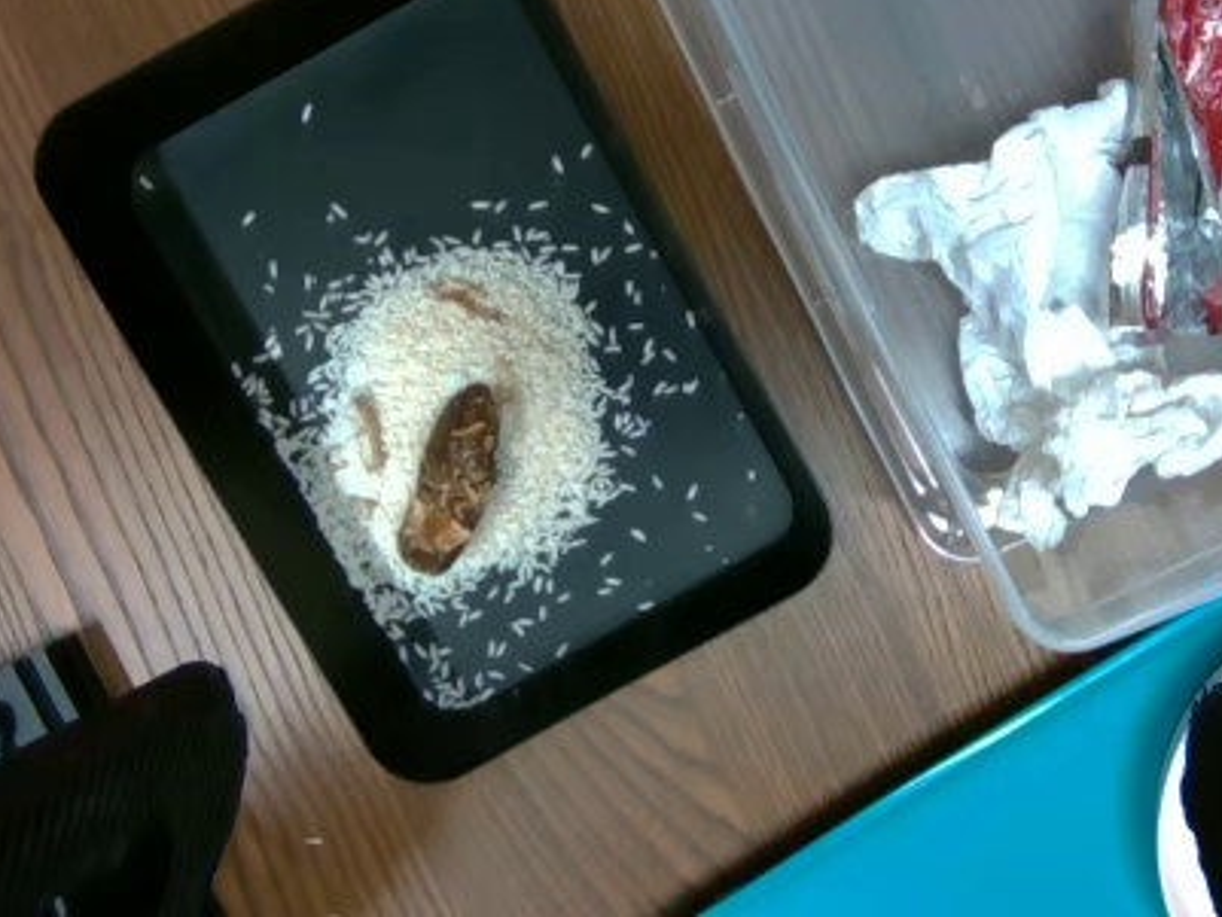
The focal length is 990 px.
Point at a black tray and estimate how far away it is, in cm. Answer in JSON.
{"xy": [406, 44], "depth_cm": 36.8}
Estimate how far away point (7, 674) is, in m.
0.374
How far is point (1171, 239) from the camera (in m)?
0.335
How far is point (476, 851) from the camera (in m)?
0.396
